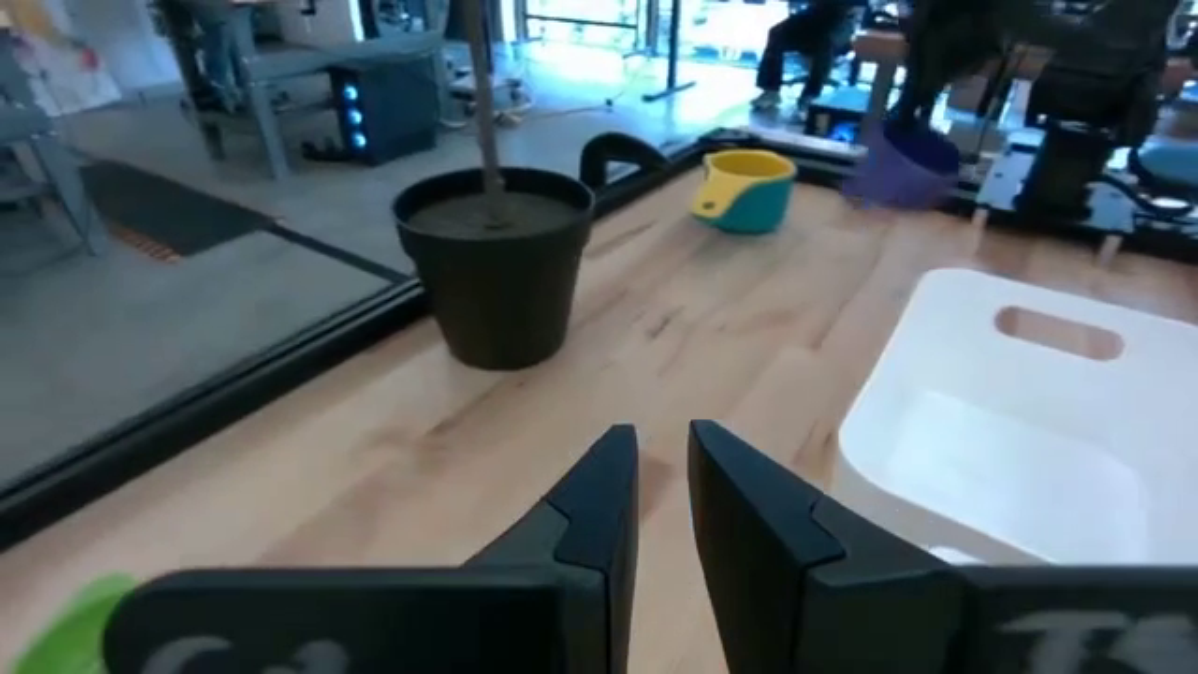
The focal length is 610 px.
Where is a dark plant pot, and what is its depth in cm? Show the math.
Pixel: (496, 274)
Edge pixels: (418, 269), (577, 269)
Apparent size = 577 - 418 = 159 px
Physical size ~ 9.3 cm
Depth = focal length * physical size / apparent size = 610 * 9.3 / 159 = 35.7 cm
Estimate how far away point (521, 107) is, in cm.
409.3
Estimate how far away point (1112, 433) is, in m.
0.326
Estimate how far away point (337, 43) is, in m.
3.326
